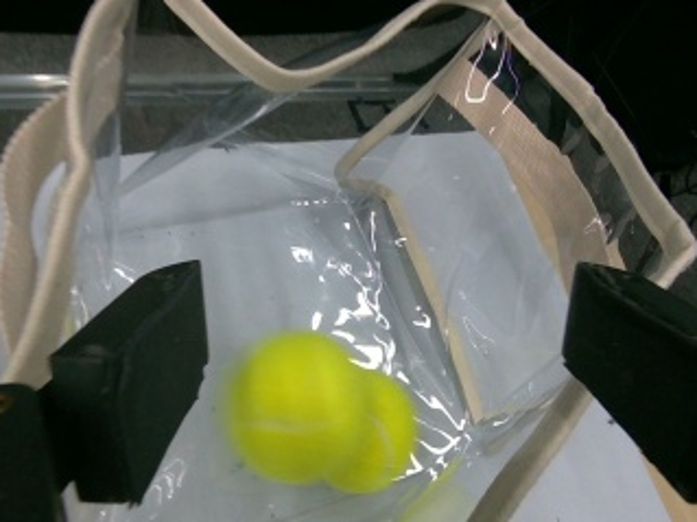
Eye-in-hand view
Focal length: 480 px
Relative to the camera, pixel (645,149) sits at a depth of 141.5 cm.
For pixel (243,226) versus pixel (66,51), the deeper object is pixel (66,51).
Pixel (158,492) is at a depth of 26.5 cm.
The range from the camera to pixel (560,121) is 25.7 cm.
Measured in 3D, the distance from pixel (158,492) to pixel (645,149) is 159.2 cm.
